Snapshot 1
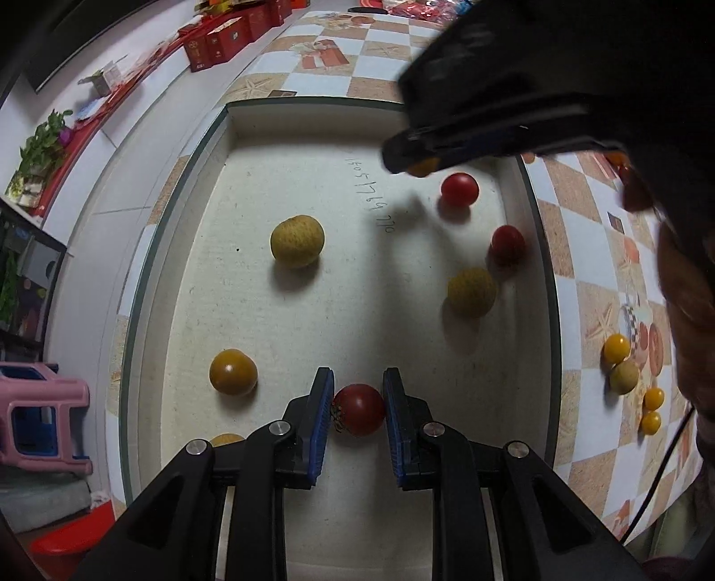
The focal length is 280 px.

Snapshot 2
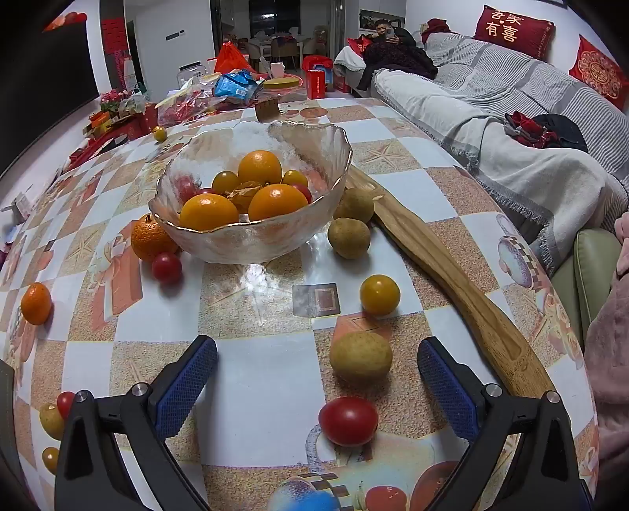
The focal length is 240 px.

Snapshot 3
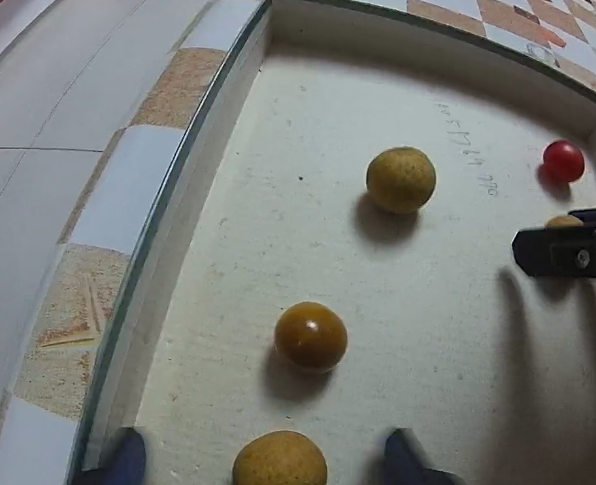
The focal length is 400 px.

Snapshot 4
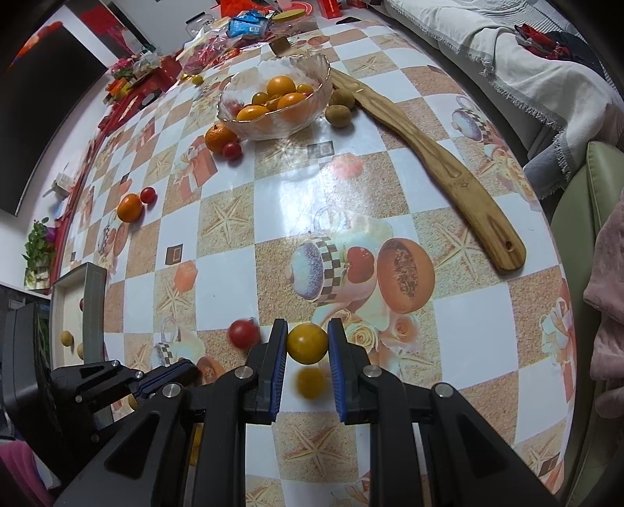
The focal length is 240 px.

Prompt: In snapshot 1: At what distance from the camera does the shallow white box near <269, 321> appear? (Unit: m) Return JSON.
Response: {"result_m": 0.134}

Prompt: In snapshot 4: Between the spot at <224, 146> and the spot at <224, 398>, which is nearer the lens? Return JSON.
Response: {"result": "spot at <224, 398>"}

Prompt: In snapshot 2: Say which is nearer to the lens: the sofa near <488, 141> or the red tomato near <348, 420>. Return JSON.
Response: {"result": "red tomato"}

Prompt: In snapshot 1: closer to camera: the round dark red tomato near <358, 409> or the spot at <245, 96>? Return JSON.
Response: {"result": "round dark red tomato near <358, 409>"}

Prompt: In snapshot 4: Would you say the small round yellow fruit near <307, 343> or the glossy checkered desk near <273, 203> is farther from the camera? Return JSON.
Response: {"result": "glossy checkered desk"}

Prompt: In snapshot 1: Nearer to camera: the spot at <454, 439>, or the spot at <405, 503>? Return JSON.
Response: {"result": "spot at <454, 439>"}

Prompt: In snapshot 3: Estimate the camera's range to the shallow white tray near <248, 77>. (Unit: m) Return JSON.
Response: {"result_m": 0.184}

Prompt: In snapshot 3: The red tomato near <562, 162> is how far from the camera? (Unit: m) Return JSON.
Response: {"result_m": 0.168}

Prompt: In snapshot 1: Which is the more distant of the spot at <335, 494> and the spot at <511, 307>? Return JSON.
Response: {"result": "spot at <511, 307>"}

